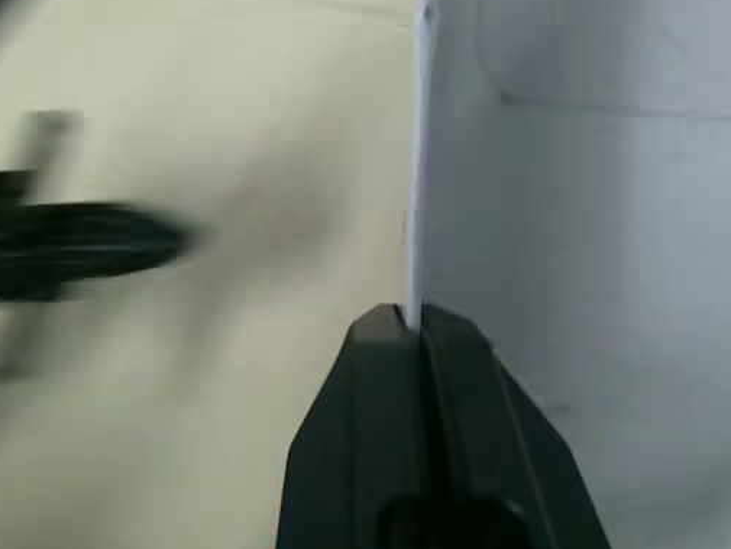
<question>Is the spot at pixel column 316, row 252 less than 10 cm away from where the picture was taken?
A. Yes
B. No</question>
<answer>B</answer>
